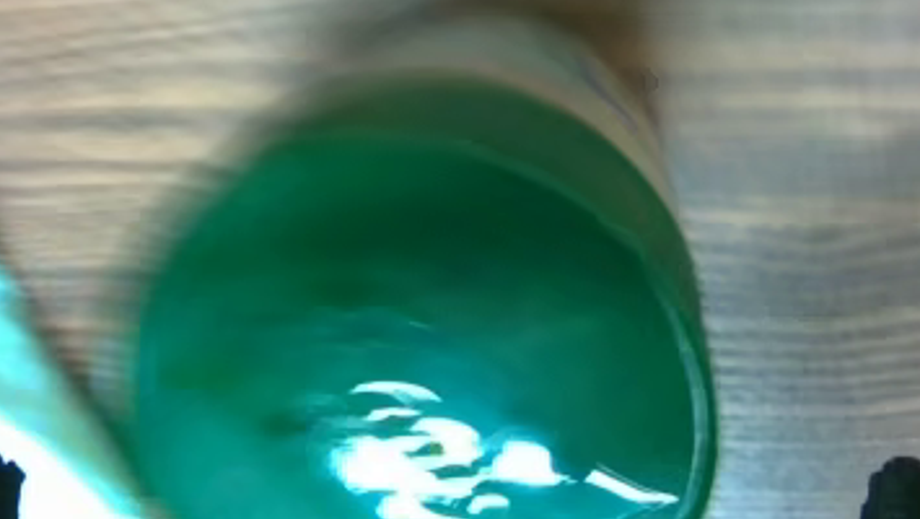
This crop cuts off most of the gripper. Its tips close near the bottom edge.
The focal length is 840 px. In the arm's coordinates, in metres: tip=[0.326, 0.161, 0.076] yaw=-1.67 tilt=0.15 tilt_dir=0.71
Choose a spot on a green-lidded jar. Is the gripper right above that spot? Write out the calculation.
Green-lidded jar: at (423, 395)
Spot straight below the gripper: (462, 496)
Offset right in the image ≈ -0.003 m
Offset up in the image ≈ 0.017 m
Image right, in the arm's axes = (cos(yaw), sin(yaw)) = (cos(-1.67), sin(-1.67)) = (-0.099, -0.995)
Image up, in the arm's axes = (-sin(yaw), cos(yaw)) = (0.995, -0.099)
Move = offset right · image right + offset up · image up = -0.003 · (-0.099, -0.995) + 0.017 · (0.995, -0.099) = (0.017, 0.001) m
Target = tip + move = (0.326, 0.161) + (0.017, 0.001) = (0.343, 0.162) m
Distance to move = √(0.017² + 0.001²) = 0.017 m
Lined up (within 0.02 m)? 0.017 < 0.02, so yes
